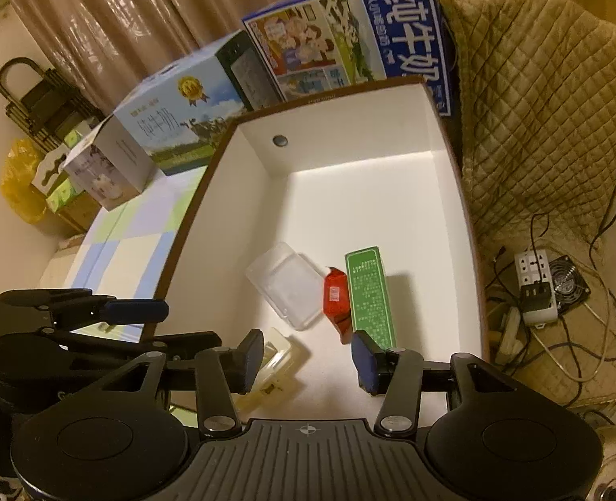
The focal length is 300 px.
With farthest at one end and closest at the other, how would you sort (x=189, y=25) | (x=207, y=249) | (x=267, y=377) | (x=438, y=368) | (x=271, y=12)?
(x=189, y=25) > (x=271, y=12) > (x=207, y=249) > (x=267, y=377) > (x=438, y=368)

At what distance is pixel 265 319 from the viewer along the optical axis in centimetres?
32.1

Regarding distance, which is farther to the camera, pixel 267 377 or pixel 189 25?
pixel 189 25

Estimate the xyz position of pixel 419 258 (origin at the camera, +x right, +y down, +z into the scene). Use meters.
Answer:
(0.114, 0.007, 0.295)

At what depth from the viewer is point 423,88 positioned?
0.282m

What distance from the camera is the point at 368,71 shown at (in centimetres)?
38.0

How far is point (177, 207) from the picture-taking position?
51.8cm

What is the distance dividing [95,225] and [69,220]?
37.32 inches

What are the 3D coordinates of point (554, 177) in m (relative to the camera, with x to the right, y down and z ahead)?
(0.493, -0.153, 0.441)

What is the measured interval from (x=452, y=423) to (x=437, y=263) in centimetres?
25.3

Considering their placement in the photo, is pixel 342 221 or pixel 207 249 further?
pixel 342 221

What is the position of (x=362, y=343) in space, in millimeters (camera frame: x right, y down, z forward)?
(22, 37, 115)

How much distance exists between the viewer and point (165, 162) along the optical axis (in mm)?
573

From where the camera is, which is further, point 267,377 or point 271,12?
point 271,12

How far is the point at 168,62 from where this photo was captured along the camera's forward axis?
1.238 m

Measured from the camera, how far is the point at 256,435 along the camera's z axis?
5.2cm

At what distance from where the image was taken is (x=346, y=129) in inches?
14.26

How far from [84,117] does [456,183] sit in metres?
2.243

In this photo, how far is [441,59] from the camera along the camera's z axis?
1.047 ft

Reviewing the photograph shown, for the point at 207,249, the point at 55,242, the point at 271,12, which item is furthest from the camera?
the point at 55,242

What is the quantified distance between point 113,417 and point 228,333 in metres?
0.278

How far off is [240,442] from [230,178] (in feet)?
1.115

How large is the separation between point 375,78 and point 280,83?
6.30 inches
